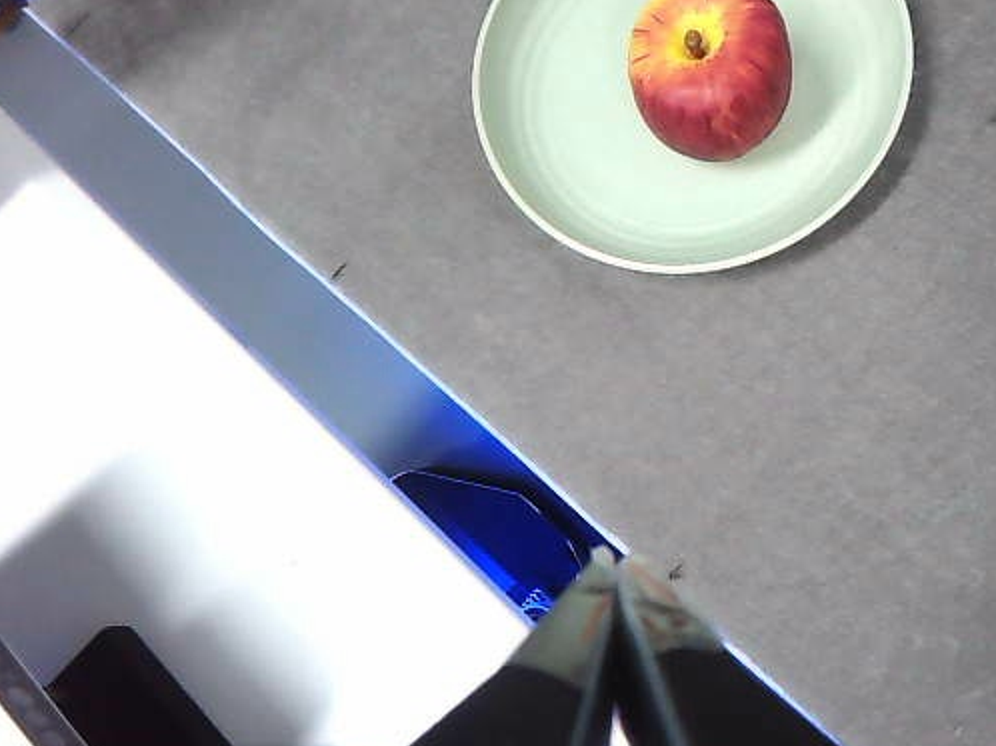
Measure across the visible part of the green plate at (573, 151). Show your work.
Real size: about 20.0 cm
Edges: (475, 101), (907, 101)
Size in pixels = 907 - 475 = 432 px
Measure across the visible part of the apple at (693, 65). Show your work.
Real size: about 6.7 cm
Edges: (629, 65), (791, 65)
Size in pixels = 791 - 629 = 162 px
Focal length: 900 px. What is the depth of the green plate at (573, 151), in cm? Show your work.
Depth = focal length * real size / size in pixels = 900 * 20.0 / 432 = 41.7 cm
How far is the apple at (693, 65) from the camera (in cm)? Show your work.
Depth = focal length * real size / size in pixels = 900 * 6.7 / 162 = 37.2 cm
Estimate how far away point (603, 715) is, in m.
0.11
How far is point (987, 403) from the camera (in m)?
0.38
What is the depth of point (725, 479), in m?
0.39
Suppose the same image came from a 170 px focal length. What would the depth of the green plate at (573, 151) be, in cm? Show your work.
Depth = focal length * real size / size in pixels = 170 * 20.0 / 432 = 7.9 cm
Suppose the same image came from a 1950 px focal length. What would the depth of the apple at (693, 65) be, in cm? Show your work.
Depth = focal length * real size / size in pixels = 1950 * 6.7 / 162 = 80.6 cm
